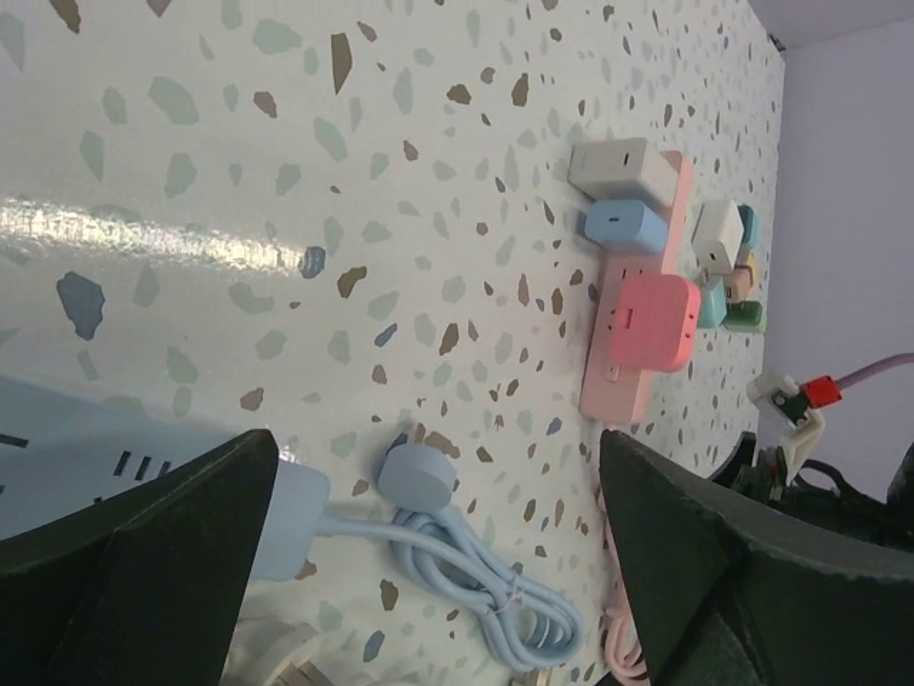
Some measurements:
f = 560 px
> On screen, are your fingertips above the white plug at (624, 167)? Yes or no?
no
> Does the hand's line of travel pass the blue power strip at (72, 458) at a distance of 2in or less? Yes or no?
no
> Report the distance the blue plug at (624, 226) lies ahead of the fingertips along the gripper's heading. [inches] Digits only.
9.1
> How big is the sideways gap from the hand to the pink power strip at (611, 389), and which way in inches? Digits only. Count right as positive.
+4.5
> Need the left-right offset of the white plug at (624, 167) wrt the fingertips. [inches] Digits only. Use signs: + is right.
+4.4
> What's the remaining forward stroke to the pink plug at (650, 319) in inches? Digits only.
7.4
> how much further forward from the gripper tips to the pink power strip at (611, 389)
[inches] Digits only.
6.5
